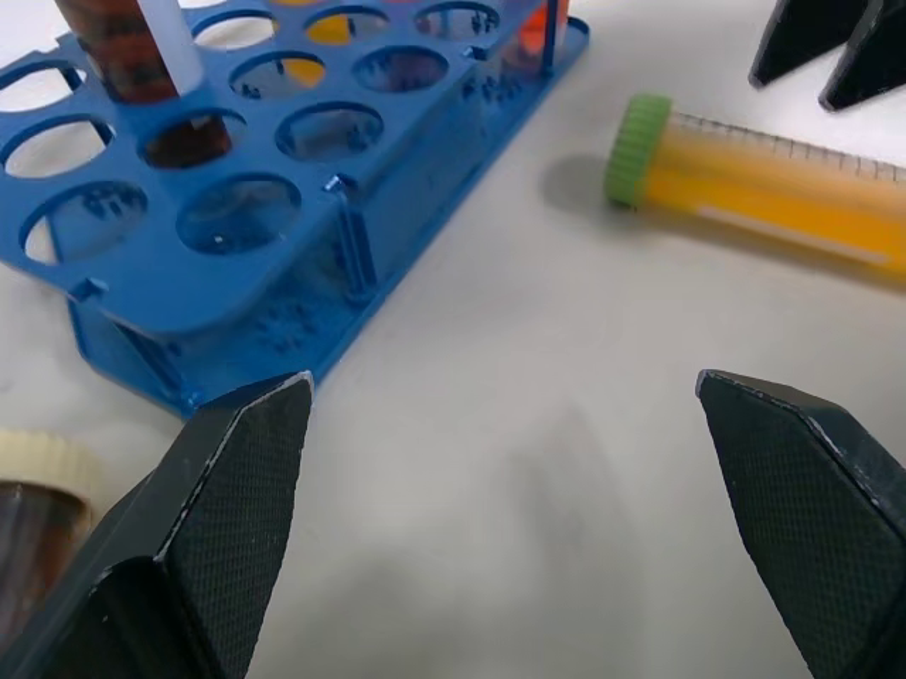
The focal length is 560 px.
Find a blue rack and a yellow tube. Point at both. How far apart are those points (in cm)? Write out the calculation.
Blue rack: pixel (221, 275), depth ≈ 11.1 cm
Yellow tube: pixel (818, 198), depth ≈ 16.0 cm
Gap in the image plane ≈ 15.4 cm
Depth gap = 16.0 - 11.1 = 4.9 cm
Distance = √(gap in the image plane² + depth gap²) = √(15.4² + 4.9²) = 16.2 cm
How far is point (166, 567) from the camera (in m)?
0.06
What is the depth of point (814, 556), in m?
0.07
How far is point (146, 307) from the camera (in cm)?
10.6
